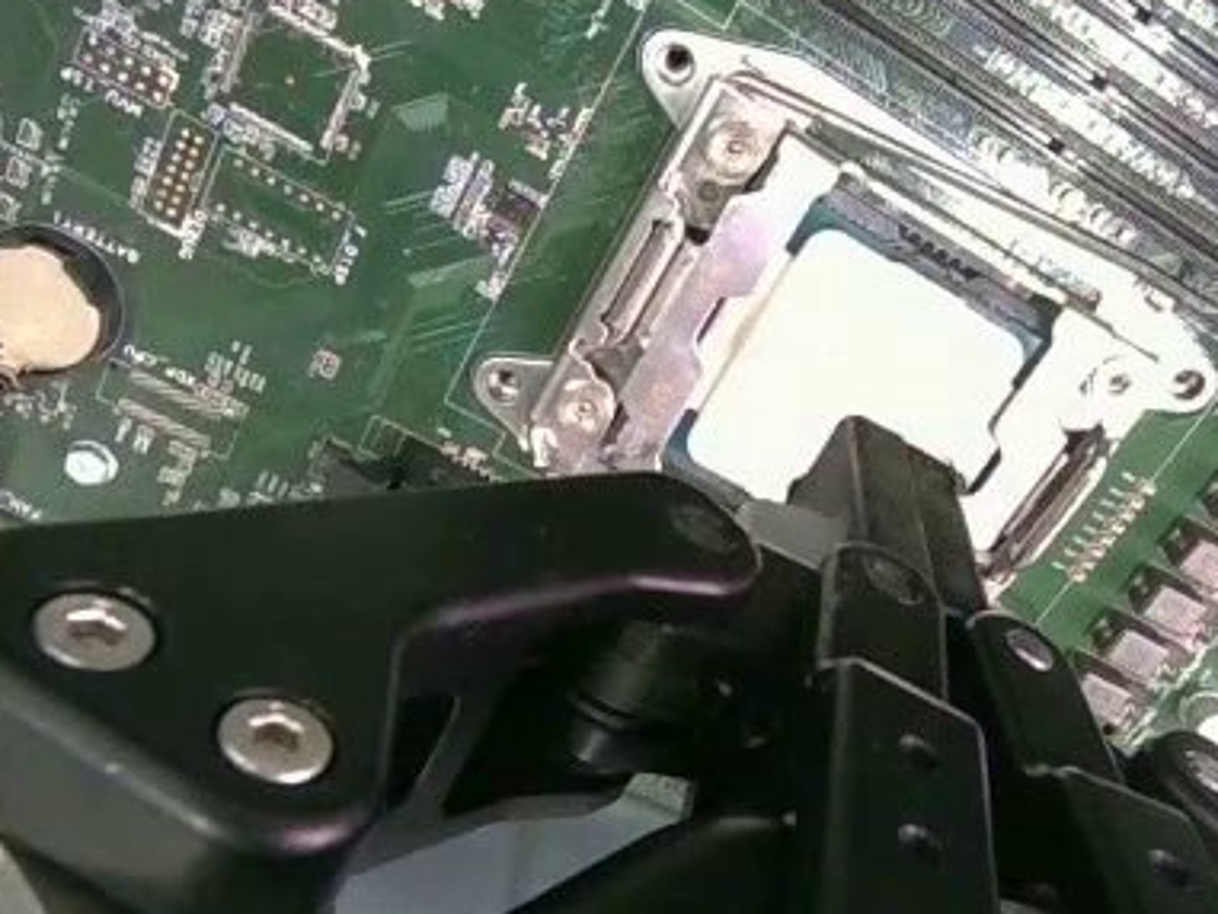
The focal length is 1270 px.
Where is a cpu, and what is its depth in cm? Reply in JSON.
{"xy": [845, 340], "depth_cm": 19.3}
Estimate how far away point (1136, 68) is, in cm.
18.2
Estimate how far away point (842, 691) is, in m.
0.096
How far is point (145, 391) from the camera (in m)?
0.203
